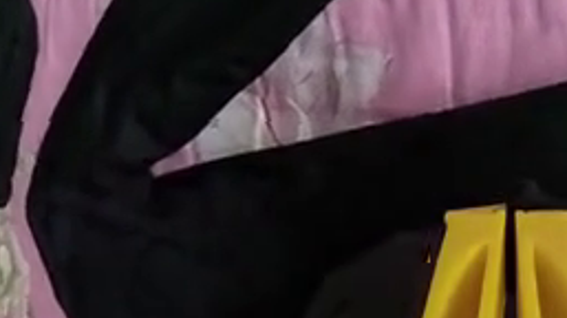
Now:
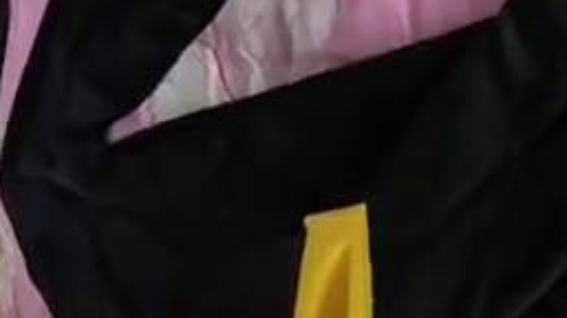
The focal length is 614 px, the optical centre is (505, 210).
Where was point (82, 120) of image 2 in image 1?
[131, 157]
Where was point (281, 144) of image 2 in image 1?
[331, 185]
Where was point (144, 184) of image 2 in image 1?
[195, 218]
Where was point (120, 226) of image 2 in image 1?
[168, 254]
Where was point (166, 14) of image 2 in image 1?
[218, 66]
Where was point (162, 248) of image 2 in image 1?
[212, 275]
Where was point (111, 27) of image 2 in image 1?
[161, 73]
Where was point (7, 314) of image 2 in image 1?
out of view
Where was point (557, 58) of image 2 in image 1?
out of view
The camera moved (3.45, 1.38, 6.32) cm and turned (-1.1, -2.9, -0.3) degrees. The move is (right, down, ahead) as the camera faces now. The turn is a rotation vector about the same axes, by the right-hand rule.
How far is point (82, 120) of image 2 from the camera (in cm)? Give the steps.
Match in image 1: (131, 157)
Lens distortion: too large to triangulate
Depth by eye ≈ 38.9 cm
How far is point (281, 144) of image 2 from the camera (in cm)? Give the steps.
Match in image 1: (331, 185)
Lens distortion: too large to triangulate
Depth by eye ≈ 34.3 cm
